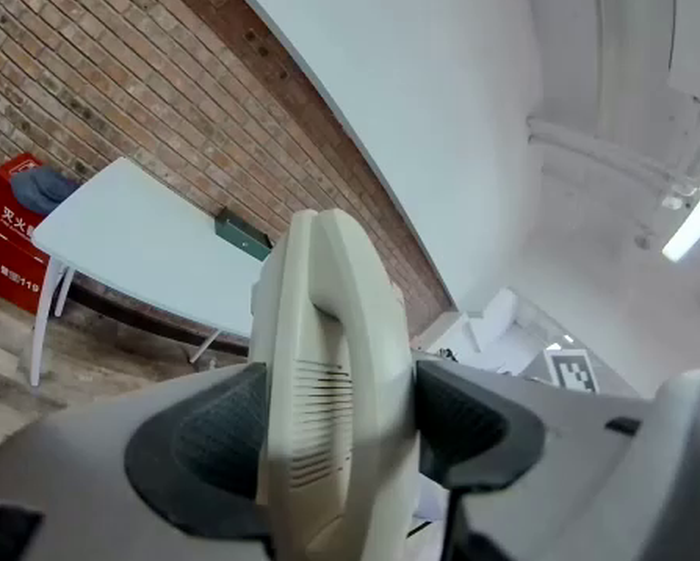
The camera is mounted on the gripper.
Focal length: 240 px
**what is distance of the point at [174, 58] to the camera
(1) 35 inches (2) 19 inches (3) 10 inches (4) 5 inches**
(2) 19 inches

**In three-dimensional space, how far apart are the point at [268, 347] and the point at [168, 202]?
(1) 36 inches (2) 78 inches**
(1) 36 inches

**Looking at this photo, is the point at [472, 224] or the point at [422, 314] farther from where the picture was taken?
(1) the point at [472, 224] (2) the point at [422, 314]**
(2) the point at [422, 314]

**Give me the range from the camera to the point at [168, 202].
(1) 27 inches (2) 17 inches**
(1) 27 inches

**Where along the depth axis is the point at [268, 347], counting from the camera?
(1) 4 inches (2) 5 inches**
(1) 4 inches

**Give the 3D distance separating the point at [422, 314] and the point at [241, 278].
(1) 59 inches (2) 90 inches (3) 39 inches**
(2) 90 inches

